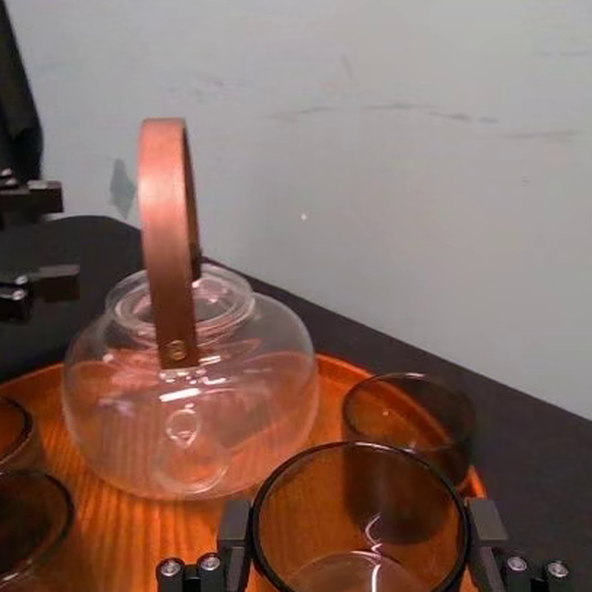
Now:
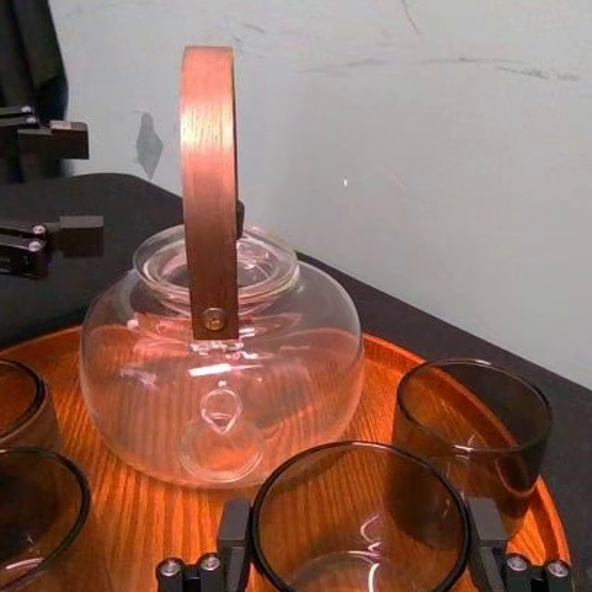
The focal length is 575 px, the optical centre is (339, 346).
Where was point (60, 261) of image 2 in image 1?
[41, 306]
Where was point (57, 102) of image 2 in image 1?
[32, 150]
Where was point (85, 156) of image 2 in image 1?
[60, 210]
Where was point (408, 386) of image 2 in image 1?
[354, 398]
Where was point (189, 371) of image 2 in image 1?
[161, 397]
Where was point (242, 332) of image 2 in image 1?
[204, 360]
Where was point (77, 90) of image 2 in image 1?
[52, 138]
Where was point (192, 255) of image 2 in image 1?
[155, 297]
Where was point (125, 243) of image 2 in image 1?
[100, 285]
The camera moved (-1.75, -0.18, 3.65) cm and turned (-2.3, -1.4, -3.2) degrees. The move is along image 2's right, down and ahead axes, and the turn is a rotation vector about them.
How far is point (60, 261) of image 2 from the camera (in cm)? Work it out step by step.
Same point in image 1: (41, 306)
Lens distortion: small
Corrected for the turn = (41, 306) rotated by (2.3, 1.4, 3.2) degrees = (61, 267)
Parallax in y = 267 - 261 = 6 px, too small to triangulate
Estimated depth ≈ 49.8 cm
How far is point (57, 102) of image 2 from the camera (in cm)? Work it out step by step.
Same point in image 1: (32, 150)
Lens distortion: small
Corrected for the turn = (32, 150) rotated by (2.3, 1.4, 3.2) degrees = (57, 110)
Parallax in y = 110 - 102 = 8 px, too small to triangulate
Estimated depth ≈ 84.8 cm
